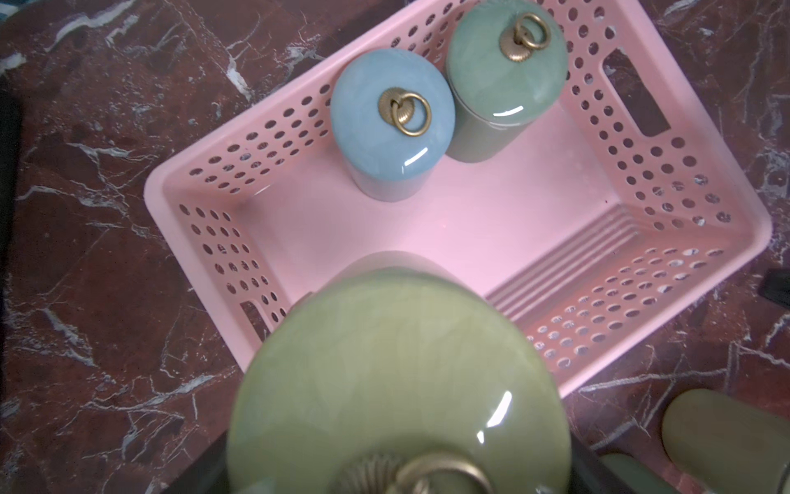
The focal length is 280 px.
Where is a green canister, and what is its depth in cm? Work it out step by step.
Location: (506, 67)
Edge pixels: (448, 81), (565, 80)
Apparent size = √((565 - 448)² + (81 - 80)²) = 117 px
True size ≈ 7.6 cm
Depth = focal length × true size / apparent size = 280 × 7.6 / 117 = 18.2 cm
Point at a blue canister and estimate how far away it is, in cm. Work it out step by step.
Location: (393, 107)
Edge pixels: (338, 146), (452, 96)
Apparent size = √((452 - 338)² + (146 - 96)²) = 124 px
True size ≈ 7.8 cm
Depth = focal length × true size / apparent size = 280 × 7.8 / 124 = 17.6 cm
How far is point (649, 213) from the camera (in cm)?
24.7
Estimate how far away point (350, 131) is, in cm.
17.1
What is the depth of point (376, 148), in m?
0.17
